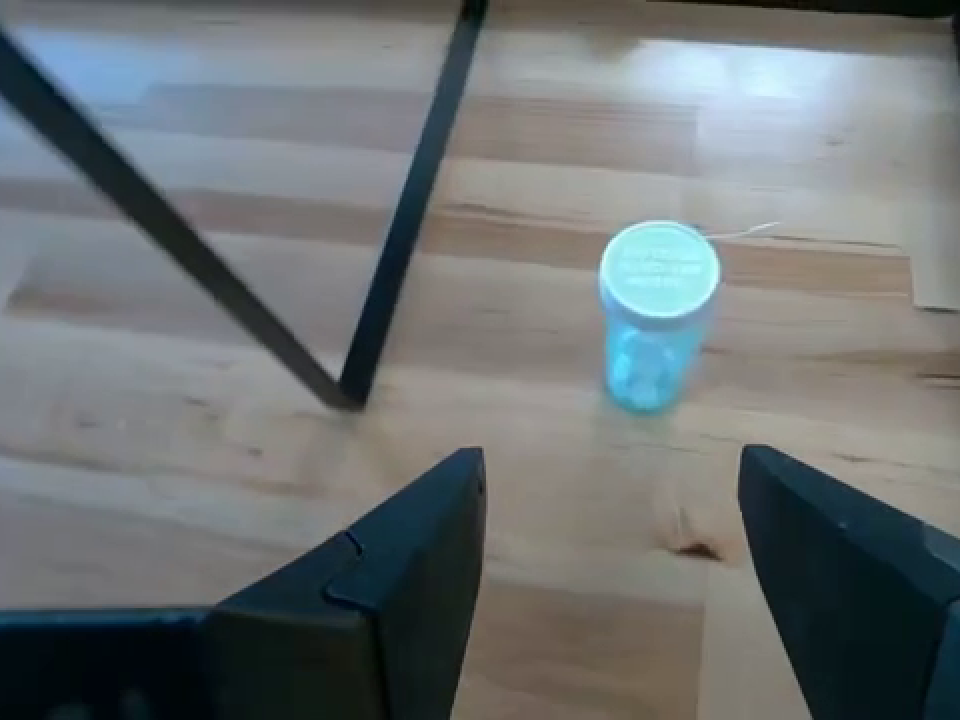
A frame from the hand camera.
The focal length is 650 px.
Q1. Say how the jaws should travel, in their own frame, to arrive at the light blue bottle. In m, please.
A1. 0.011 right, 0.024 up, 0.049 forward

